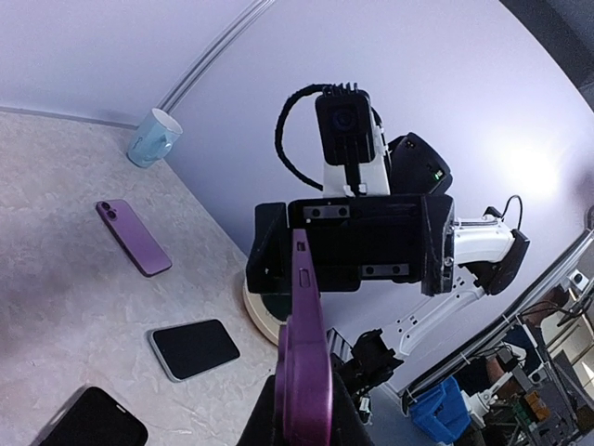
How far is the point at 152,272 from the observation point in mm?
444

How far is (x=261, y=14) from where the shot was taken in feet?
2.431

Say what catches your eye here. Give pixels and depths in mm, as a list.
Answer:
- purple phone [133,237]: 460 mm
- pale blue cup [154,136]: 589 mm

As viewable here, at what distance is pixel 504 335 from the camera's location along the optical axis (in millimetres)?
690

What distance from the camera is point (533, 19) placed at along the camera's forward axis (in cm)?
189.9

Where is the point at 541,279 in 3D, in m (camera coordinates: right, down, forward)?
(0.622, 0.142, 0.670)

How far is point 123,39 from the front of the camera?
1.684ft

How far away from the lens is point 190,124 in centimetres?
82.0

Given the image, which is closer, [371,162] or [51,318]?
[371,162]

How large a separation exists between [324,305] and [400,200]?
2.062 feet

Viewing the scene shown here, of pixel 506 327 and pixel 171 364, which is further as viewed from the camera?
pixel 506 327

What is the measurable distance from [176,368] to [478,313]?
0.710 metres

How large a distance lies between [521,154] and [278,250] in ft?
2.406

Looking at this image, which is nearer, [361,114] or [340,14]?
[361,114]

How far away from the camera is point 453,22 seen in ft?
2.110

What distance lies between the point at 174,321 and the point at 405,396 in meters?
0.666

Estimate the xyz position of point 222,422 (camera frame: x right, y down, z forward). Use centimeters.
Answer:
(-9.3, 24.3, 34.5)

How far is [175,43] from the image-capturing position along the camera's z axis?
0.644m
